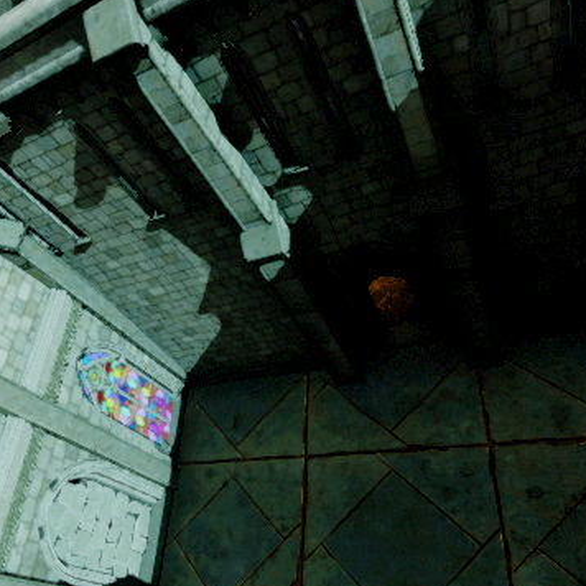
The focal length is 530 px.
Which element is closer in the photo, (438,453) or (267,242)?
(267,242)

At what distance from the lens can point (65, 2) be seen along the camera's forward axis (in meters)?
6.84

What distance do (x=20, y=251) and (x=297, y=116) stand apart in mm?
6577

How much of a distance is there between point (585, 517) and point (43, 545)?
10.7m

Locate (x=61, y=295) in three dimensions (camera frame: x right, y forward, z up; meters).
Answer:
(-5.49, 11.91, -0.07)

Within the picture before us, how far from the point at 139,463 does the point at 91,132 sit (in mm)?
8193

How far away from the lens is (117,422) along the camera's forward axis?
1300 centimetres

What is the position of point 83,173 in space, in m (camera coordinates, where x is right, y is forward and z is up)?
(-4.03, 9.78, 2.26)

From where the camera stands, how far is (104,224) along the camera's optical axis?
10.9 metres

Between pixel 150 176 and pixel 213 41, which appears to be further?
pixel 150 176

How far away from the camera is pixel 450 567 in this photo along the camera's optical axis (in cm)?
1071

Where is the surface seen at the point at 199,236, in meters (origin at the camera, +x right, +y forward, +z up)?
(-2.02, 11.11, 1.18)

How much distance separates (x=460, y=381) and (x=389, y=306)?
9.31ft

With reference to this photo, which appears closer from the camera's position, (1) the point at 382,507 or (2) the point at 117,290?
(1) the point at 382,507

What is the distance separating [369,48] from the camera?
7252 millimetres

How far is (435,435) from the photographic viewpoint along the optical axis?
40.3 ft

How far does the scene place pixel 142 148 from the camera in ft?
30.4

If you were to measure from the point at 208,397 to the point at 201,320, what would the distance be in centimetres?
310

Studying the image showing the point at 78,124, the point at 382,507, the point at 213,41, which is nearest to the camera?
the point at 213,41

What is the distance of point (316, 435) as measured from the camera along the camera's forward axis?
13.4 m

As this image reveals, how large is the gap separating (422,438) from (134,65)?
9734mm

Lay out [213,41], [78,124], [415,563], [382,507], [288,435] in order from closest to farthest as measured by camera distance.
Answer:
1. [213,41]
2. [78,124]
3. [415,563]
4. [382,507]
5. [288,435]

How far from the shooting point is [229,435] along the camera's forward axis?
1444cm
